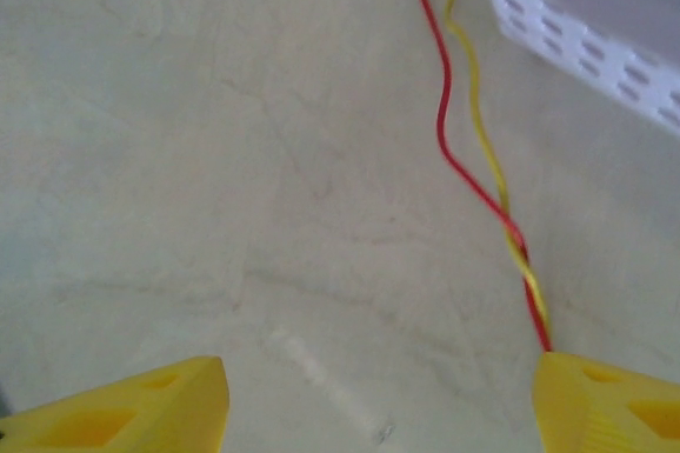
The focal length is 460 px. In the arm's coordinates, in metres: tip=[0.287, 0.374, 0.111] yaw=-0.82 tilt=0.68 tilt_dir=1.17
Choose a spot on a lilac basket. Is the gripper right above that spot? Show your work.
Lilac basket: at (612, 27)
Going straight down, the gripper lands at: (454, 329)
Error right in the image ≈ 0.051 m
Error up in the image ≈ 0.073 m
Image right, in the arm's axes = (cos(yaw), sin(yaw)) = (cos(-0.82), sin(-0.82)) = (0.682, -0.731)
Image up, in the arm's axes = (-sin(yaw), cos(yaw)) = (0.731, 0.682)
Move = error right · image right + error up · image up = 0.051 · (0.682, -0.731) + 0.073 · (0.731, 0.682) = (0.088, 0.013) m
Target = tip + move = (0.287, 0.374) + (0.088, 0.013) = (0.375, 0.387) m
Length of the move = √(0.088² + 0.013²) = 0.089 m
Lined up (within 0.02 m)? 0.089 ≥ 0.02, so no
